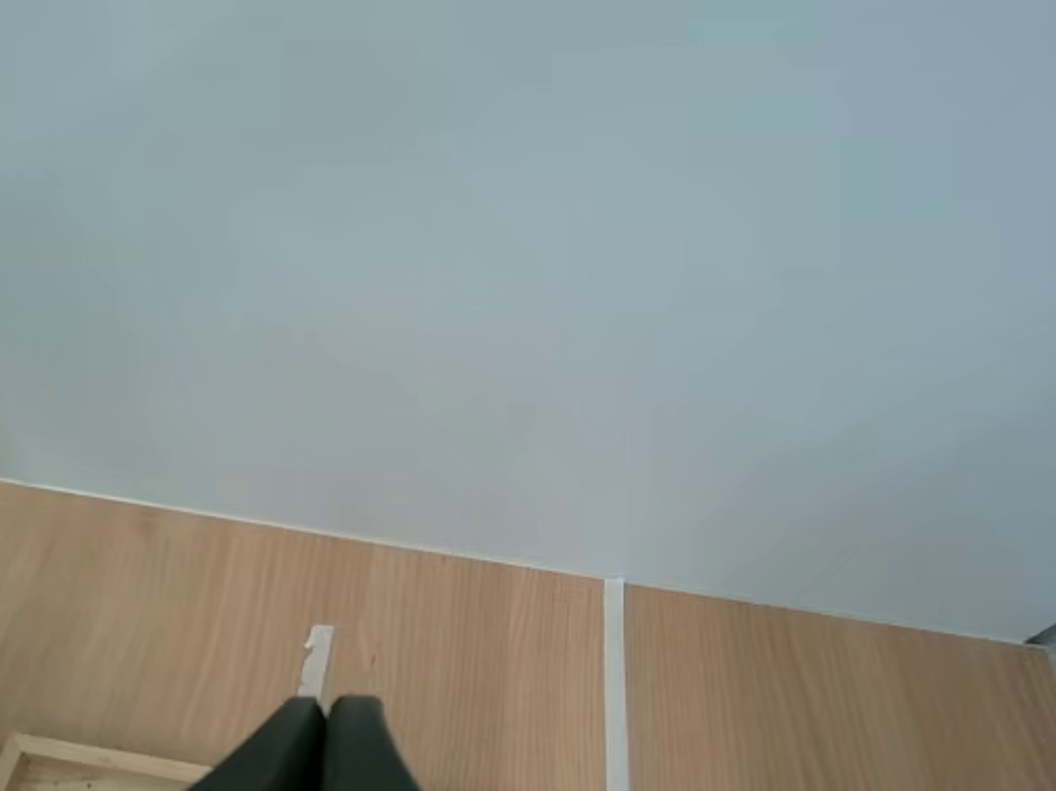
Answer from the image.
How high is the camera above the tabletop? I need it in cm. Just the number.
41.0
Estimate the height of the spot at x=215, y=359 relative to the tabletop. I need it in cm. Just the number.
13.3
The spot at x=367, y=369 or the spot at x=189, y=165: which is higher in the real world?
spot at x=189, y=165
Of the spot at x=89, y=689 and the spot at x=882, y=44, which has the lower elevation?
spot at x=89, y=689
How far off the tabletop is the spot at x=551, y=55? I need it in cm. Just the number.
29.0
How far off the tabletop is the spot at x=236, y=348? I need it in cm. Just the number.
14.3
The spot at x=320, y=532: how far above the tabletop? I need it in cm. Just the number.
0.0
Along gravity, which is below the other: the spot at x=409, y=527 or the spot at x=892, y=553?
spot at x=409, y=527
